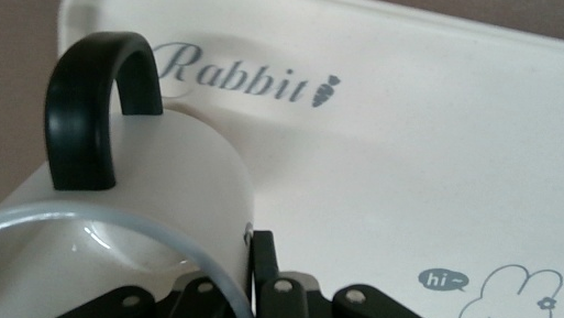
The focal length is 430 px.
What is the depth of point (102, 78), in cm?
10.9
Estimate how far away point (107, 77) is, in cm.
11.0
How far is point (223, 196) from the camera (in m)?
0.152
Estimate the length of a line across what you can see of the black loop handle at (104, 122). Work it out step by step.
Physical size ≈ 4.4 cm
Opposite edges: (104, 32), (104, 189)
Size in the image = 189 - 32 = 157 px
